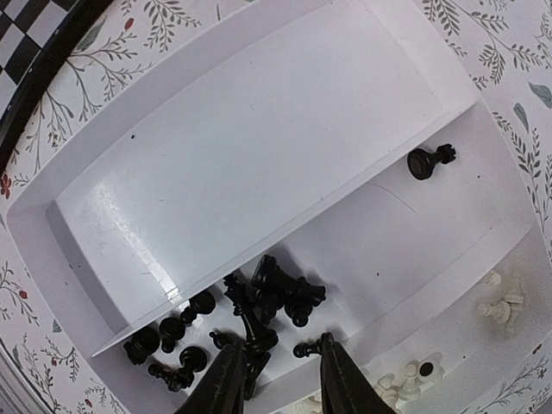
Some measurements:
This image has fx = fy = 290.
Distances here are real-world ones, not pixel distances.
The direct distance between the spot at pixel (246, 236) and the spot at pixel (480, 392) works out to 18.3 centimetres.
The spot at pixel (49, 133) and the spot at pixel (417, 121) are 24.2 centimetres apart.
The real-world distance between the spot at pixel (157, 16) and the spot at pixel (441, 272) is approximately 24.3 centimetres.
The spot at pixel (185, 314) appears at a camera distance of 15.5 centimetres.
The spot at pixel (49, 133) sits 16.0 centimetres from the camera.
